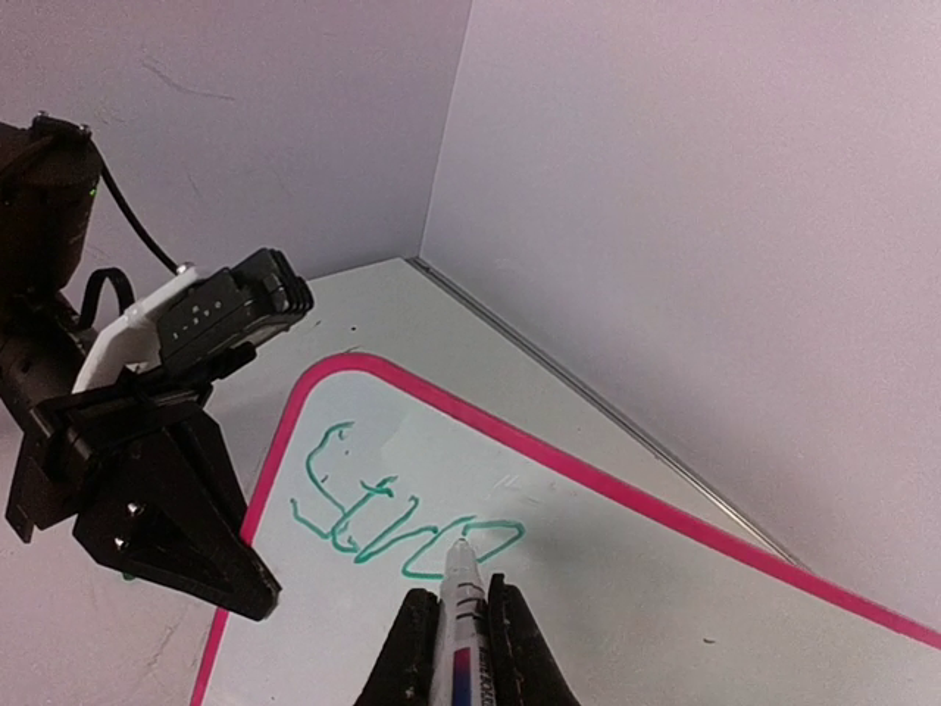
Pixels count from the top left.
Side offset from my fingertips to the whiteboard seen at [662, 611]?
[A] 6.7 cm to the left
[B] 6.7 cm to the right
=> B
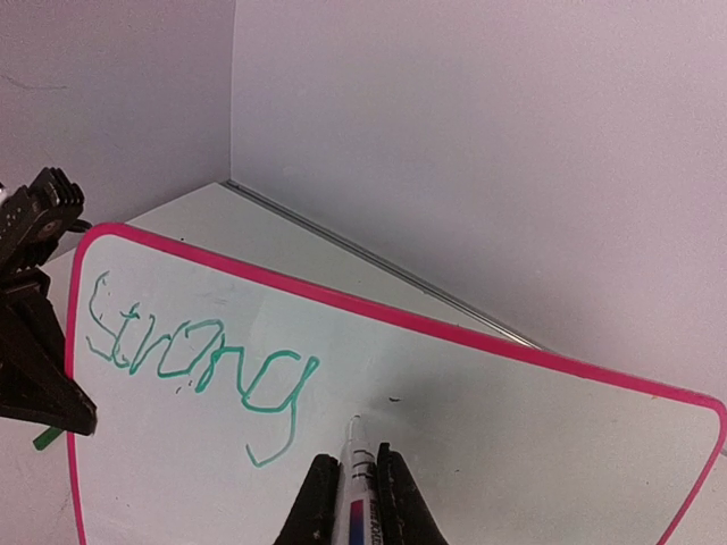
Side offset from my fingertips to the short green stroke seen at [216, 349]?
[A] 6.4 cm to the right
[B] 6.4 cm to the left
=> B
